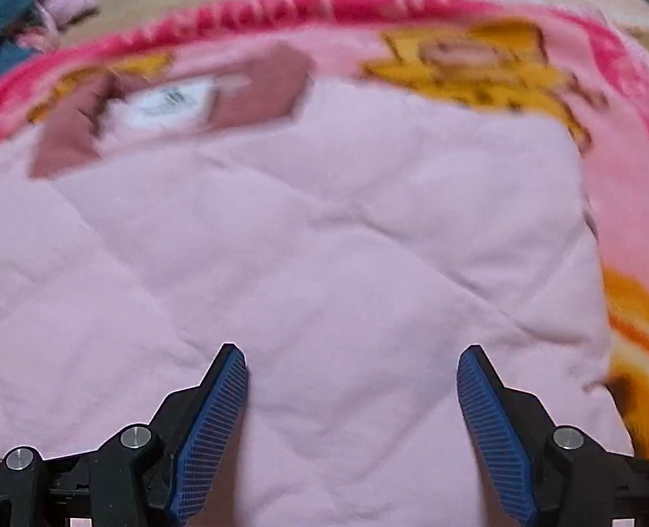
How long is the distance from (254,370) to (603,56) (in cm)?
43.3

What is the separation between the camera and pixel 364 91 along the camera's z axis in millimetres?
266

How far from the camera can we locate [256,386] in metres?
0.13

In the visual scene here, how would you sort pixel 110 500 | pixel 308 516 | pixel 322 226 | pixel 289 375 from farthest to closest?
pixel 322 226 > pixel 289 375 > pixel 308 516 > pixel 110 500

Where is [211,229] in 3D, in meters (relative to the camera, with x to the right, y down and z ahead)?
(-0.047, -0.014, 0.171)

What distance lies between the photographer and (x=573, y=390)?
0.12m

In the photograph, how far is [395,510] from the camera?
0.11 meters

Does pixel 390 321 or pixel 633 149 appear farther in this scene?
pixel 633 149

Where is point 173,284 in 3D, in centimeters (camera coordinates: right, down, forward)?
(-5.9, 0.9, 15.8)

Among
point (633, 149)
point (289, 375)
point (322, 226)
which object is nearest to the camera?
point (289, 375)

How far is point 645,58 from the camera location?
0.33 metres

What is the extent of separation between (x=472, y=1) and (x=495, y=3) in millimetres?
26

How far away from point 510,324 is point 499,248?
0.03m

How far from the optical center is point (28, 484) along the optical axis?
0.189 ft

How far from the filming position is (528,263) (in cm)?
13.9

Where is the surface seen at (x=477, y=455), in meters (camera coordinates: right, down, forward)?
(0.045, 0.058, 0.111)

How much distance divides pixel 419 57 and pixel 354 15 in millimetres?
113

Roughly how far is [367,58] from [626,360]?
333mm

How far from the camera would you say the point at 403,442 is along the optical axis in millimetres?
116

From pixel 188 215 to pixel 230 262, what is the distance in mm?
36

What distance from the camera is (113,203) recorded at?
7.50 inches

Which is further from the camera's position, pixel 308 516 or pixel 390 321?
pixel 390 321

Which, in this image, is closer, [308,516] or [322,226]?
[308,516]
